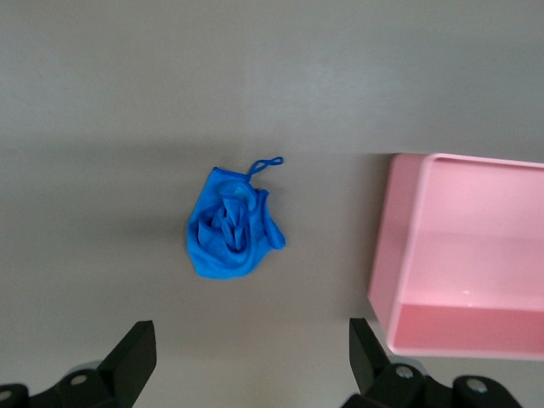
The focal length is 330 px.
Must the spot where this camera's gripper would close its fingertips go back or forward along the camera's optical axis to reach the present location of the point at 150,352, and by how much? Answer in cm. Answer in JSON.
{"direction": "back", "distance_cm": 2.0}

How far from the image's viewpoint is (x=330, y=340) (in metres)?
0.50

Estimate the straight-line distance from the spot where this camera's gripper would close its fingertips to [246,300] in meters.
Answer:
0.32

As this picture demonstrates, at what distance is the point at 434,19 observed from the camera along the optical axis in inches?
15.48

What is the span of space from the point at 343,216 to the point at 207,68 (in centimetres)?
25.7

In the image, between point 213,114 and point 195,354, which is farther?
point 195,354

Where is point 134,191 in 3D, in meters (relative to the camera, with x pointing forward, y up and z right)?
(0.425, 0.018, -0.181)

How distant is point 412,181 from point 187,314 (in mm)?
352

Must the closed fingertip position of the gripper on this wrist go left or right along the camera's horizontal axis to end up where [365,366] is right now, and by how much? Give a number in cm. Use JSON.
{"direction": "right", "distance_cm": 4.5}

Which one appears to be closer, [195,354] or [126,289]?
[126,289]

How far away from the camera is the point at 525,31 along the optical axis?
40.2cm

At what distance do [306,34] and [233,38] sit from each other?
87mm

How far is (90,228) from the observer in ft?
1.42

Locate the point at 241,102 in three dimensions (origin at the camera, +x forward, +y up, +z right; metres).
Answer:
(0.405, 0.127, -0.040)

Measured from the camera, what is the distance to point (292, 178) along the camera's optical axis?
1.423 feet

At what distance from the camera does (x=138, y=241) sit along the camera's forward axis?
443 millimetres

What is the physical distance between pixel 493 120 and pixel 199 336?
19.85 inches

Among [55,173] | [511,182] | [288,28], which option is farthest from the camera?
[511,182]

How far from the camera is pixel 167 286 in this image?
1.514ft

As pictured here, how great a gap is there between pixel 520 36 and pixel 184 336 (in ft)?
1.97

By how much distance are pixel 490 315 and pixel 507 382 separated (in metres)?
0.15

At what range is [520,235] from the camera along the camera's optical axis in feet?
1.53

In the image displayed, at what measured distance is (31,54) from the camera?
378 mm

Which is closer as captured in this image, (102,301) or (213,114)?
(213,114)

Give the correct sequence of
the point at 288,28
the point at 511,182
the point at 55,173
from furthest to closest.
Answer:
the point at 511,182, the point at 55,173, the point at 288,28

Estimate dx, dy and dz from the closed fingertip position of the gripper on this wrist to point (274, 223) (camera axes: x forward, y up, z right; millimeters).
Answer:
(282, 36, 12)

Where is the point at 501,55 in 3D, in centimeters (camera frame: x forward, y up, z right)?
(40.8, 18.7, 28.4)
